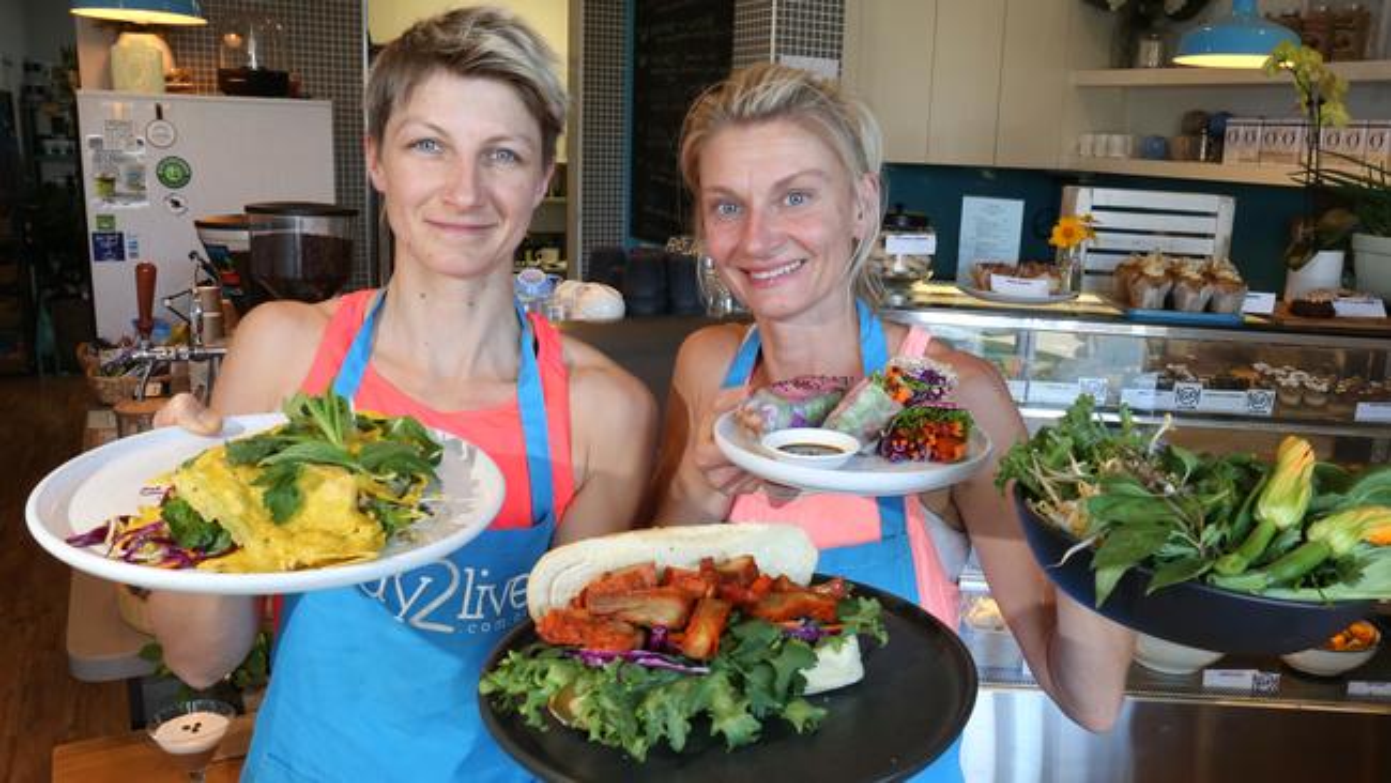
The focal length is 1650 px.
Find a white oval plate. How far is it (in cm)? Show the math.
Pixel: (170, 448)
Endpoints: (24, 512), (491, 516)
Span in the image = sqrt((491 - 24)^2 + (516 - 512)^2) = 467 px
Real span: about 28.9 cm
Depth = focal length * real span / span in the image = 1650 * 28.9 / 467 = 102.1 cm
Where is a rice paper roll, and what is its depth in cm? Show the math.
Pixel: (790, 403)
Endpoints: (737, 420), (848, 386)
Span in the image = sqrt((848 - 737)^2 + (420 - 386)^2) = 116 px
Real span: about 8.9 cm
Depth = focal length * real span / span in the image = 1650 * 8.9 / 116 = 126.6 cm
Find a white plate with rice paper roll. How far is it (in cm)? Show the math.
Pixel: (865, 420)
Endpoints: (715, 435), (981, 431)
Span in the image = sqrt((981 - 715)^2 + (435 - 431)^2) = 266 px
Real span: about 19.2 cm
Depth = focal length * real span / span in the image = 1650 * 19.2 / 266 = 119.1 cm
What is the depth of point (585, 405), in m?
1.26
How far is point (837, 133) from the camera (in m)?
1.29
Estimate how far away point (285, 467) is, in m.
0.99
